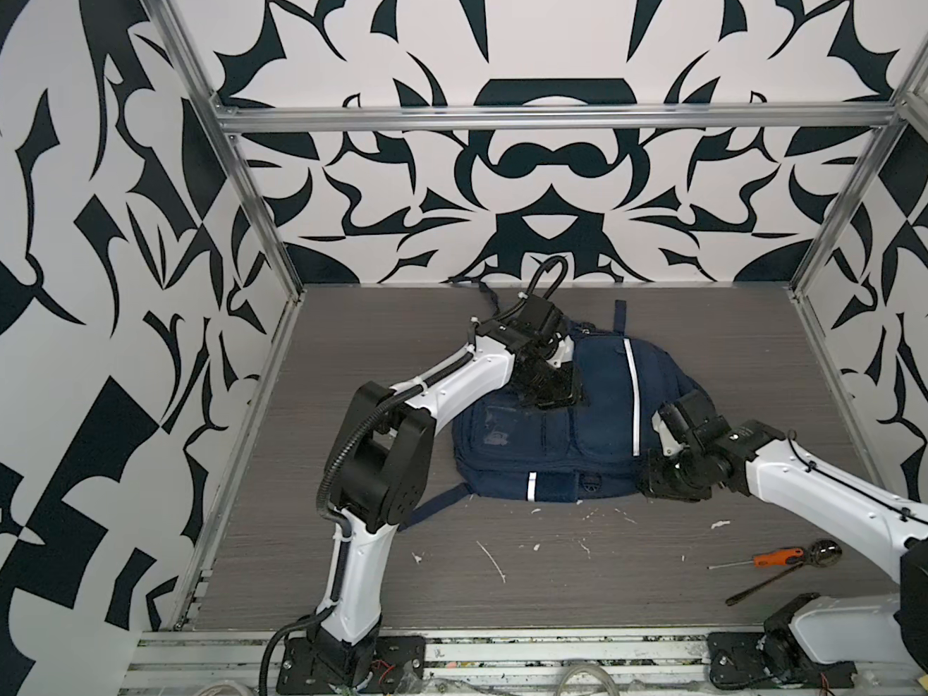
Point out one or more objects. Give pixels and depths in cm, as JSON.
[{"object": "orange handled screwdriver", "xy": [771, 559], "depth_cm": 84.4}]
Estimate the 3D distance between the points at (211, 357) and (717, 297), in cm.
107.3
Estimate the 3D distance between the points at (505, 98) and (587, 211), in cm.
29.9
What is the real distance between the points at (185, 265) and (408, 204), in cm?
42.7
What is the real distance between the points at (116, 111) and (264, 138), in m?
0.268
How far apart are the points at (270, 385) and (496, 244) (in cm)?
56.5
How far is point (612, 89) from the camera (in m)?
0.943
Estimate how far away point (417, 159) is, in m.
1.041
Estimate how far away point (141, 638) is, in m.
0.782
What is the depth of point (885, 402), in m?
0.986
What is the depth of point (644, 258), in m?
1.245
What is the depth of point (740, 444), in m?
0.625
